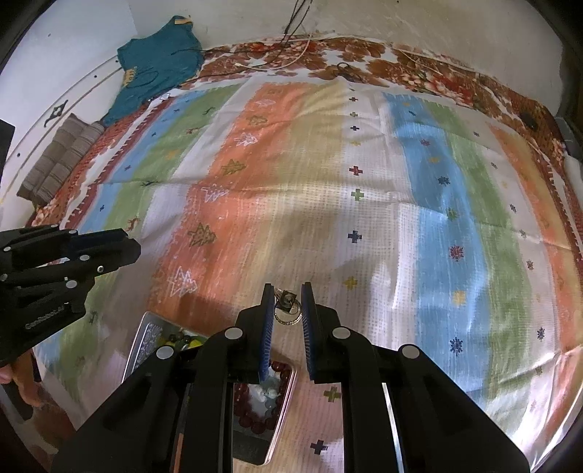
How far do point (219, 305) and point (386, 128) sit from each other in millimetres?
402

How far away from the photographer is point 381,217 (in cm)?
25.5

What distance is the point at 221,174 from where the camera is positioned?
1.088 feet

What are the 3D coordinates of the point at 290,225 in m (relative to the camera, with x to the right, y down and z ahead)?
(0.000, -0.016, 0.272)

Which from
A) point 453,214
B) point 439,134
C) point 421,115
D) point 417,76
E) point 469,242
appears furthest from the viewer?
point 417,76

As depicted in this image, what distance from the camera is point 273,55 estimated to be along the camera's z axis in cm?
58.8

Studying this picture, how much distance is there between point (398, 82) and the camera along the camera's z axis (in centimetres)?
48.0

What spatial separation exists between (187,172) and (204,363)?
34.6 centimetres

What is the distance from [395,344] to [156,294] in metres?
0.273

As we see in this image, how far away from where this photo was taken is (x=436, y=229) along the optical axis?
247mm

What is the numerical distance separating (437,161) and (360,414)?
39.4 centimetres

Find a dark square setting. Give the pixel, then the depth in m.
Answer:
(288, 305), 0.122 m

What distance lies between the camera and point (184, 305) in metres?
0.229

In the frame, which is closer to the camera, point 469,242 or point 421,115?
point 469,242

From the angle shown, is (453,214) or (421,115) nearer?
(453,214)

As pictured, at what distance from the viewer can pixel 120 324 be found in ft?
0.674

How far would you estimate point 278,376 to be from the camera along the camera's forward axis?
178mm

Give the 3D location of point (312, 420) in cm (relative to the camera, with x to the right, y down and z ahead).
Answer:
(2.0, 16.6, 15.3)
